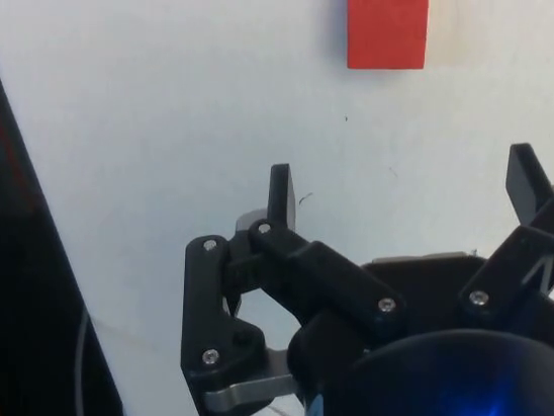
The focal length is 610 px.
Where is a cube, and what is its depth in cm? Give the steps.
Pixel: (386, 33)
Edges: (347, 34), (427, 34)
Apparent size = 427 - 347 = 80 px
Actual size ≈ 4.8 cm
Depth = focal length · actual size / apparent size = 610 · 4.8 / 80 = 36.6 cm
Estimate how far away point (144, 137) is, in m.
0.50
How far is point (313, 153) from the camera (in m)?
0.49
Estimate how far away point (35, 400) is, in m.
1.05
